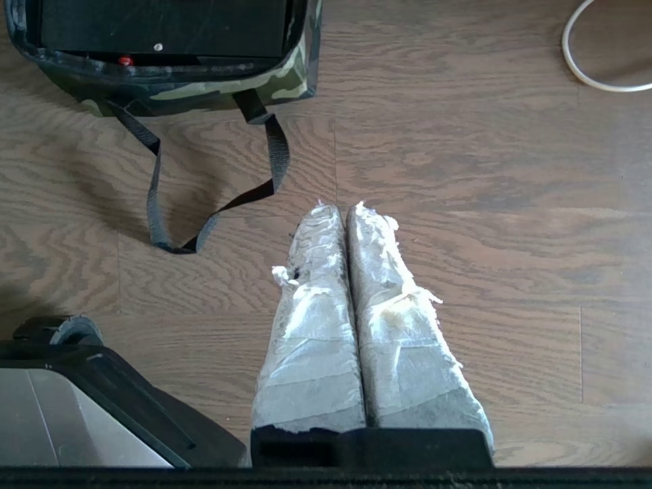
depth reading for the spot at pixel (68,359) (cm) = 35.3
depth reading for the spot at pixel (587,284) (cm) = 58.5
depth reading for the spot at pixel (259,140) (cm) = 58.8
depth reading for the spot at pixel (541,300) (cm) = 58.5
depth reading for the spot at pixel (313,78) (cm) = 55.5
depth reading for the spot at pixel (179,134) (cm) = 58.8
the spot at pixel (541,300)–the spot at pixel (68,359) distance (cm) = 55.2
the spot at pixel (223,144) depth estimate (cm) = 58.8
